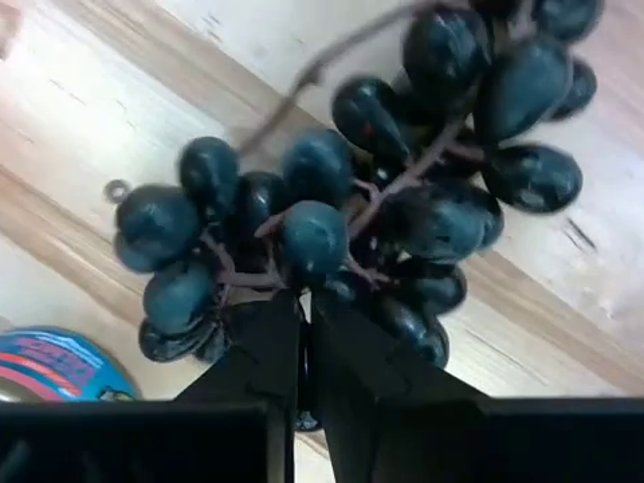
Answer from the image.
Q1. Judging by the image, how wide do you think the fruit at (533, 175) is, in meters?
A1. 0.020 m

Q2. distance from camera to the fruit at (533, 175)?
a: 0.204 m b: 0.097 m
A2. b

